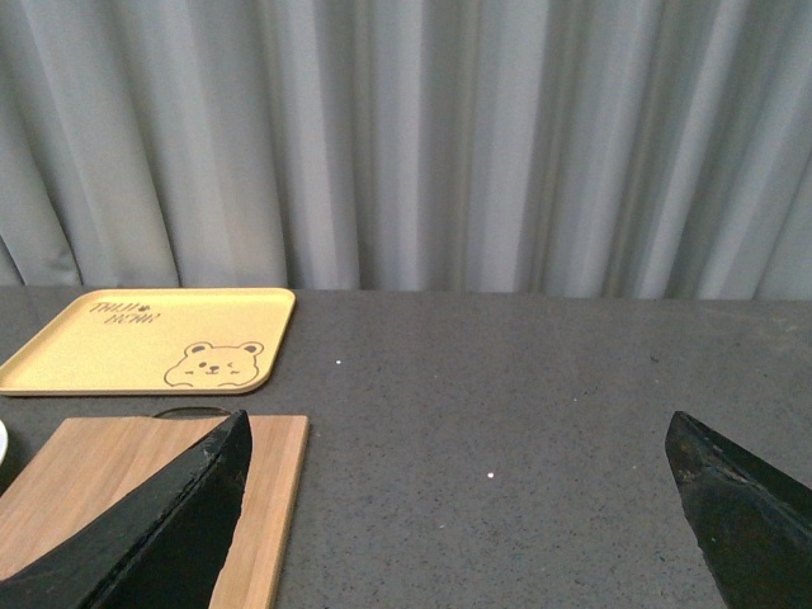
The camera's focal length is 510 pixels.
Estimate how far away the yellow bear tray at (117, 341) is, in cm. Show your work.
Physical size: about 30.8 cm
Opposite edges: (28, 342), (280, 340)
Size in the image = sqrt((280 - 28)^2 + (342 - 340)^2) = 252 px
Depth = focal length * physical size / size in the image = 510 * 30.8 / 252 = 62.3 cm
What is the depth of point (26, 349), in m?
0.60
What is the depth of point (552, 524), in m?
0.40
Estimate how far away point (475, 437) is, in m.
0.48
